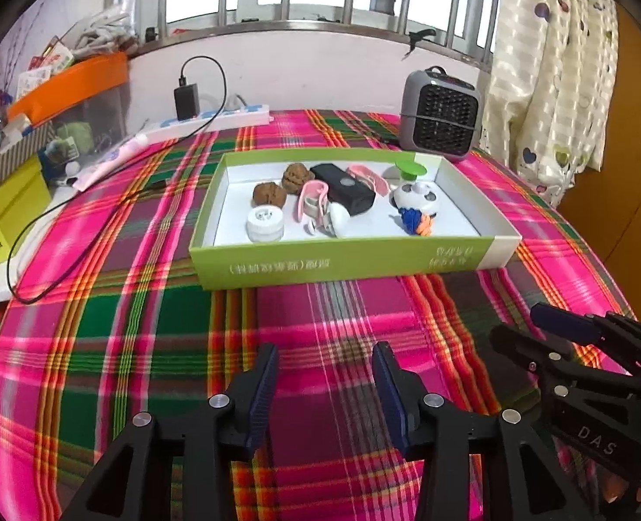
Of the grey fan heater near 441,111 and the white spotted toy near 415,196, which sits deeper in the scene? Answer: The grey fan heater is further.
Let me know the depth of the power strip near 236,119. Answer: Somewhere near 40.0 centimetres.
Need depth of the white ball near 340,218 from the camera. Answer: Around 19.2 centimetres.
For this image, is the green disc near 410,168 less than 40 centimetres away from the camera? Answer yes or no. Answer: yes
Who's closer to the camera, the shallow green box near 347,263 or the black case near 343,187? Answer: The shallow green box, it seems.
Is it the case that the spot at pixel 400,85 lies farther from the camera than the white round cap near 264,223? Answer yes or no. Answer: yes
Going by depth from the camera, is the spot at pixel 531,433 the nearer one relative to the spot at pixel 258,85? Answer yes or no. Answer: yes
